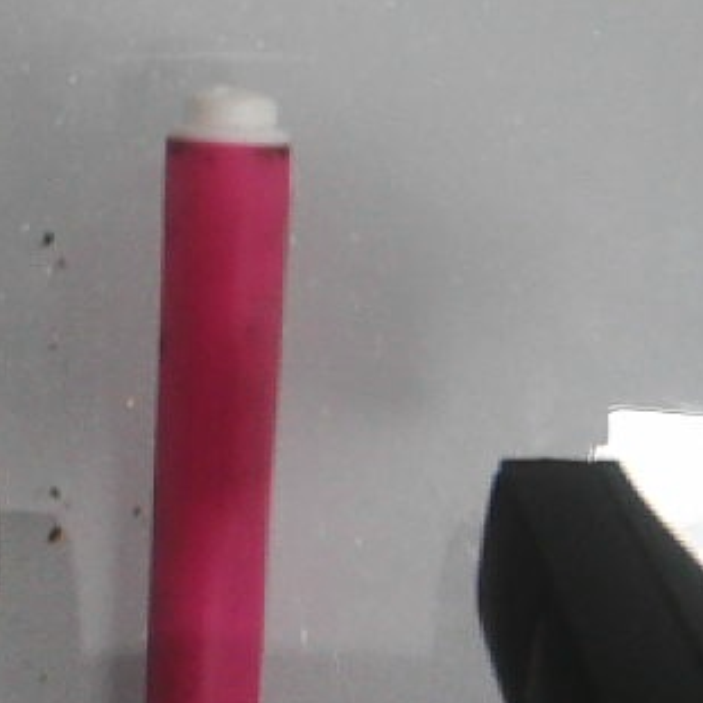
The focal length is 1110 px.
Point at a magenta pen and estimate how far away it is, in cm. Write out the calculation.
Position in the image: (229, 163)
Edges: (156, 474), (269, 478)
Size in pixels = sqrt((269 - 156)**2 + (478 - 474)**2) = 113 px
True size ~ 1.5 cm
Depth = focal length * true size / size in pixels = 1110 * 1.5 / 113 = 14.7 cm
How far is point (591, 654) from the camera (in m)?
0.080
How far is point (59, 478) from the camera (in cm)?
15.5
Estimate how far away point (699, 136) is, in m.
0.148
